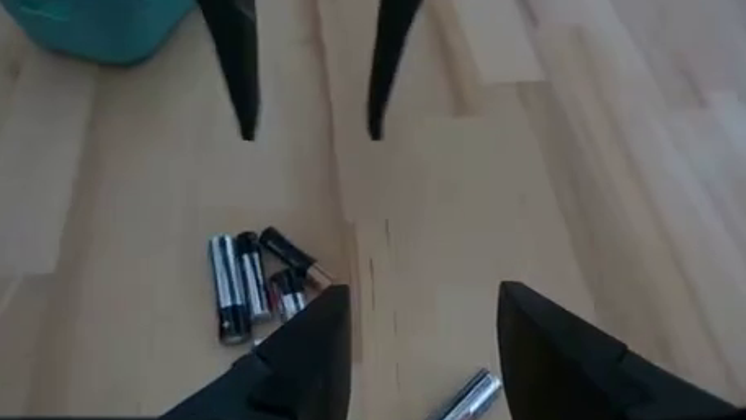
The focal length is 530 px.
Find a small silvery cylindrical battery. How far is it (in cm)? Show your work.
Position in the image: (230, 301)
Edges: (224, 236), (236, 344)
Span in the image = sqrt((236 - 224)^2 + (344 - 236)^2) = 109 px
Actual span: about 5.1 cm
Depth = focal length * actual span / span in the image = 530 * 5.1 / 109 = 24.8 cm
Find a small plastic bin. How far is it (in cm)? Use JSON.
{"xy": [100, 7], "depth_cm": 27.6}
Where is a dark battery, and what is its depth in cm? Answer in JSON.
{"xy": [278, 244], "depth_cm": 25.1}
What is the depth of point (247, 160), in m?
0.285
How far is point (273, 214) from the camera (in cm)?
26.7
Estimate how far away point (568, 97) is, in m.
0.319
